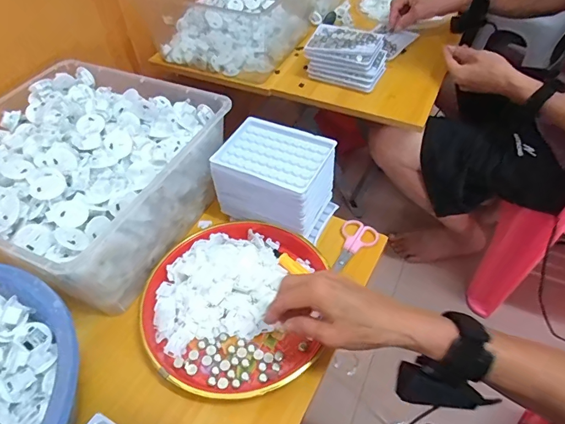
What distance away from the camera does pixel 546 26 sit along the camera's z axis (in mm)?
1351

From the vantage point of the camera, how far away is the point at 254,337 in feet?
1.499

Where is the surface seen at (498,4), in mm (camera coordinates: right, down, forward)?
(477, -458, 904)

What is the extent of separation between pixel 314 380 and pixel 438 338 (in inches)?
5.97

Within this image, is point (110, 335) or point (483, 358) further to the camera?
point (110, 335)

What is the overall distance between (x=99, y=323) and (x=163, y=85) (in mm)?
324

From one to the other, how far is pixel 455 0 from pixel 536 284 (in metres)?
0.707

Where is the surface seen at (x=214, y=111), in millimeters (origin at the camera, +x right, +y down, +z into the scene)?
(-91, -135, 550)

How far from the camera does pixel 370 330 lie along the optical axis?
347 millimetres

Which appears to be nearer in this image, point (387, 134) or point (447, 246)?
point (387, 134)

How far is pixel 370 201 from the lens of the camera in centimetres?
126.1

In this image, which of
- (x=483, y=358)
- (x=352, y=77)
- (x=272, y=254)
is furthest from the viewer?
(x=352, y=77)

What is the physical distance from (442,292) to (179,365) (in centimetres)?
80.8

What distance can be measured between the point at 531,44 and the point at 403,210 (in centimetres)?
81.3

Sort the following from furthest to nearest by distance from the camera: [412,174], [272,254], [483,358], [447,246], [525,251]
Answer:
[447,246], [525,251], [412,174], [272,254], [483,358]

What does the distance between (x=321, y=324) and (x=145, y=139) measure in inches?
12.07

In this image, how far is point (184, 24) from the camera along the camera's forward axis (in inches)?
34.27

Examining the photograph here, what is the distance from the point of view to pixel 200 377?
433 millimetres

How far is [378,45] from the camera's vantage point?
2.520 feet

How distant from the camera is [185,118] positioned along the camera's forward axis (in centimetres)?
53.7

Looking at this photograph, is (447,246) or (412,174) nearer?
(412,174)

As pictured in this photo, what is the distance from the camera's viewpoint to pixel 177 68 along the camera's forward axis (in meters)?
0.866

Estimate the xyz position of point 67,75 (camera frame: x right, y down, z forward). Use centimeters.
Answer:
(-30.9, -19.6, 58.9)
